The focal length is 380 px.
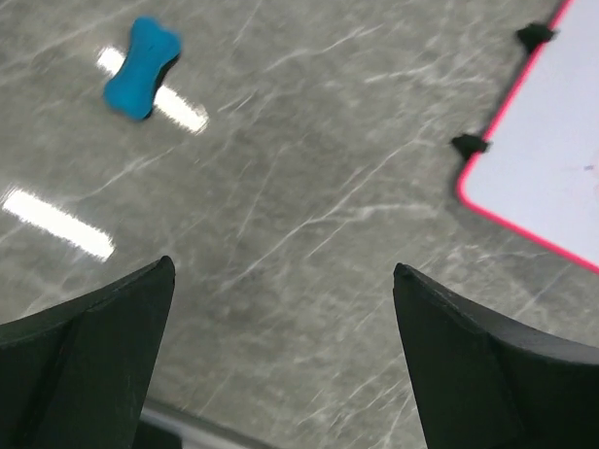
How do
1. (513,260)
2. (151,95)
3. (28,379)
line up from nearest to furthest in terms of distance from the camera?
(28,379) < (151,95) < (513,260)

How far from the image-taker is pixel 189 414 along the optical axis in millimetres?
365

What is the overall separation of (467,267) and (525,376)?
0.431m

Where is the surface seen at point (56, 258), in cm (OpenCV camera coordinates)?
(-19.6, 2.7, 30.3)

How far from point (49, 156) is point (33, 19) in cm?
9.8

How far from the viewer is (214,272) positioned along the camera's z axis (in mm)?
352

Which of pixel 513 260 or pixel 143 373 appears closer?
pixel 143 373

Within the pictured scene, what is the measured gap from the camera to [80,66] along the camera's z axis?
0.946ft

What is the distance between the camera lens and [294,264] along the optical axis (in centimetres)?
37.9

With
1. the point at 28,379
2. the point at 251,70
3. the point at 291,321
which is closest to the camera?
the point at 28,379

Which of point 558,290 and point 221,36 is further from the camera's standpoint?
point 558,290

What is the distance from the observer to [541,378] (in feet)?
0.204

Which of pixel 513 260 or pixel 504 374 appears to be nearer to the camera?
pixel 504 374

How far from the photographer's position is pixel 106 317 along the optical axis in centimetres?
9.6

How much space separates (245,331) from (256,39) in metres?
0.271

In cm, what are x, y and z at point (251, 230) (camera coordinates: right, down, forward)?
(-4.5, 0.6, 35.8)

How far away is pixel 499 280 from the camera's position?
1.599 ft

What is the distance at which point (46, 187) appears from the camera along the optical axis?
29.3cm

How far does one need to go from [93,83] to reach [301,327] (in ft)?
0.948

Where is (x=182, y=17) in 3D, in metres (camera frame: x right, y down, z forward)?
(-0.096, -0.170, 0.308)

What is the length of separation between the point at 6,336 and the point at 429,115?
41.4cm

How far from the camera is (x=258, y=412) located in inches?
15.41

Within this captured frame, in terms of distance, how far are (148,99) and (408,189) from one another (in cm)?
27.2
